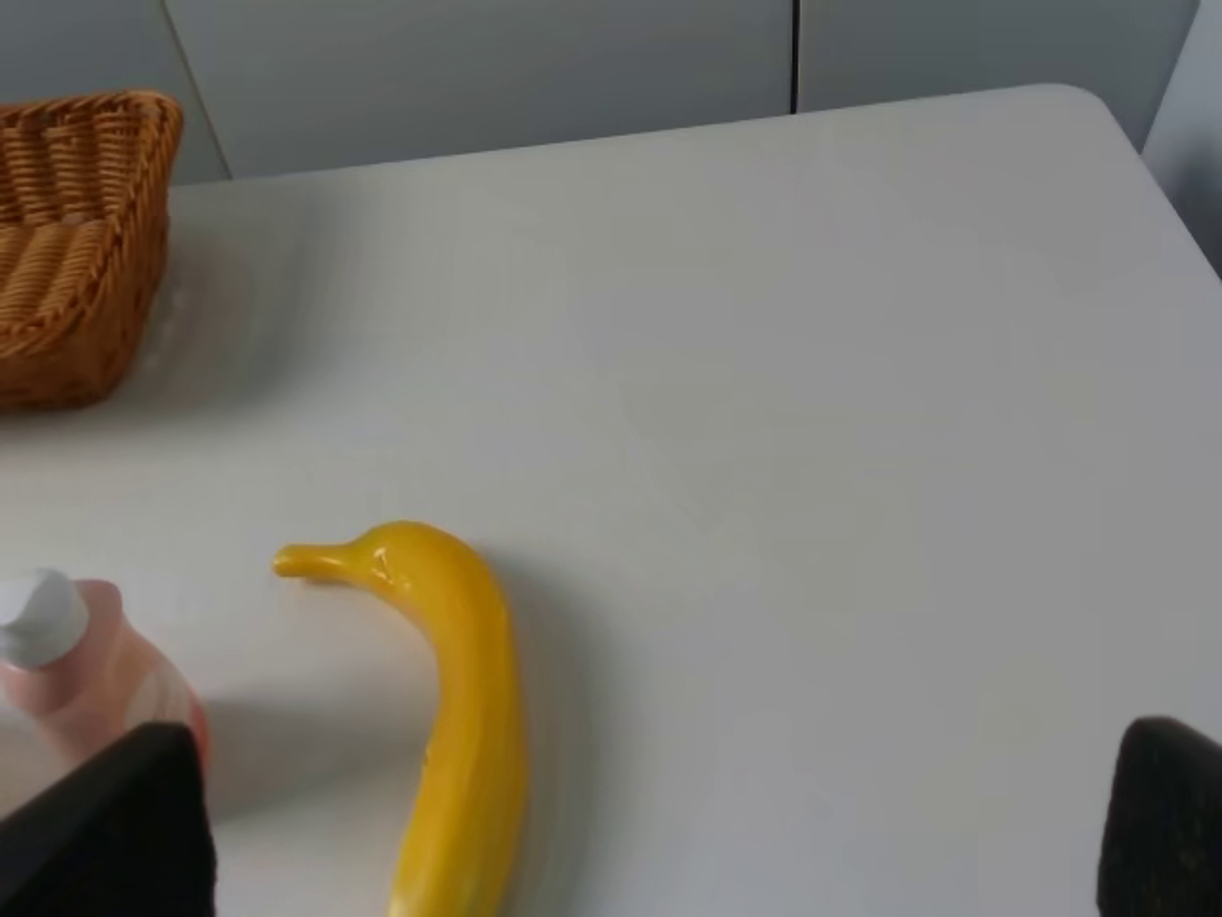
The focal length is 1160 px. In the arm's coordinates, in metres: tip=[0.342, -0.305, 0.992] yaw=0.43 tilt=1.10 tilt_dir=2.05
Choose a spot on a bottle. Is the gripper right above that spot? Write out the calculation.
Bottle: pixel (77, 669)
Spot straight below the gripper: below the picture
Offset right in the picture ≈ -0.173 m
Offset up in the picture ≈ 0.123 m
Picture right, in the arm's axes = (cos(yaw), sin(yaw)) = (cos(0.43), sin(0.43)) = (0.909, 0.417)
Picture up, in the arm's axes = (-sin(yaw), cos(yaw)) = (-0.417, 0.909)
Move = offset right × picture right + offset up × picture up = -0.173 × (0.909, 0.417) + 0.123 × (-0.417, 0.909) = (-0.209, 0.040) m
New position = tip + move = (0.342, -0.305) + (-0.209, 0.040) = (0.133, -0.265) m
Distance to move = √((-0.209)² + 0.040²) = 0.213 m
Lined up (within 0.02 m)? 0.213 ≥ 0.02, so no
